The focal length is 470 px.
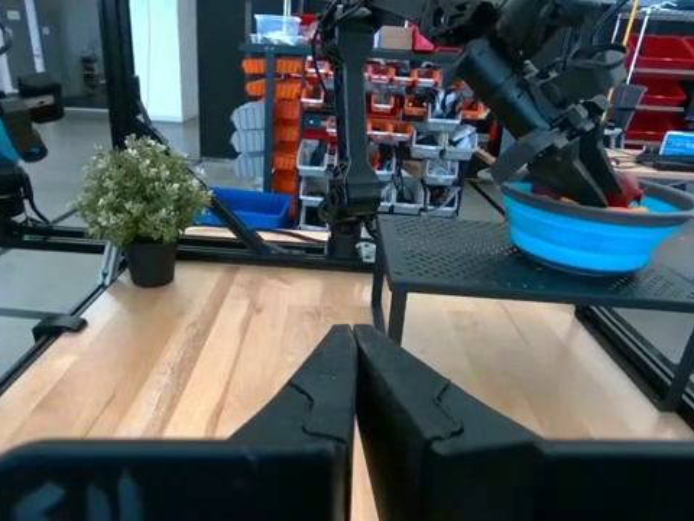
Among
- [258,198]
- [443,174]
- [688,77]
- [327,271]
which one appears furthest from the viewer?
[688,77]

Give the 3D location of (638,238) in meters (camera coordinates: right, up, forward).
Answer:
(0.281, 0.022, 0.476)

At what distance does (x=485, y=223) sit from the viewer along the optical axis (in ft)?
2.170

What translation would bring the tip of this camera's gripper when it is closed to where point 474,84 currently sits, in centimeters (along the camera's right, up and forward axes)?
(13.2, 20.3, 39.1)

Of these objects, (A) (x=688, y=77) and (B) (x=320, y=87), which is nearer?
(B) (x=320, y=87)

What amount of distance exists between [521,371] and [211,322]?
0.398 meters

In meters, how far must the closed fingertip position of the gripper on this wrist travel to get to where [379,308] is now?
0.572

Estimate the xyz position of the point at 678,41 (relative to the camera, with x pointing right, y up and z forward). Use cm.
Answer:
(321.3, 213.4, 480.9)

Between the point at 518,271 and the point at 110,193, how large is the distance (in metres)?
0.504

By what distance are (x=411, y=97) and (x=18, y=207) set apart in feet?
6.448

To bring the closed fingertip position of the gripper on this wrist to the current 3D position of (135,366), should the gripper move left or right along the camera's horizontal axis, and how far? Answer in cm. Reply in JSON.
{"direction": "left", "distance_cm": 24.4}

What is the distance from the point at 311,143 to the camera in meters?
2.514

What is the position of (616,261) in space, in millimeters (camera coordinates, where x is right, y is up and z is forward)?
(273, -1, 497)

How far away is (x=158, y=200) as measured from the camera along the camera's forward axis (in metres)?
0.602

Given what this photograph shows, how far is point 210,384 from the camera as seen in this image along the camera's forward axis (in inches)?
19.76

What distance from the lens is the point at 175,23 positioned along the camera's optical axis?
451.7cm

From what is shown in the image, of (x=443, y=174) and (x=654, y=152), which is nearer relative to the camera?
(x=443, y=174)

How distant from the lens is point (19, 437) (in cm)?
40.1

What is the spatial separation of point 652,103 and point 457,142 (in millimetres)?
3589

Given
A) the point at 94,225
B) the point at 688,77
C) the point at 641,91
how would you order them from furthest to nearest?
the point at 688,77 > the point at 641,91 > the point at 94,225

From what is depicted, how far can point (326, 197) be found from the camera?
786mm

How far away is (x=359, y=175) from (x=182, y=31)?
4674mm

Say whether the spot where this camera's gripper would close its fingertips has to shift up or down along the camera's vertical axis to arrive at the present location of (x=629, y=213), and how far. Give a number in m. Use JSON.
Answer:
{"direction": "up", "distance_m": 0.062}

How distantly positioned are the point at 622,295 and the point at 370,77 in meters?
2.030

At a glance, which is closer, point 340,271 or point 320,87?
point 340,271

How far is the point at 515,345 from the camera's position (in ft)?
2.088

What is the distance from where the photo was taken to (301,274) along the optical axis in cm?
78.1
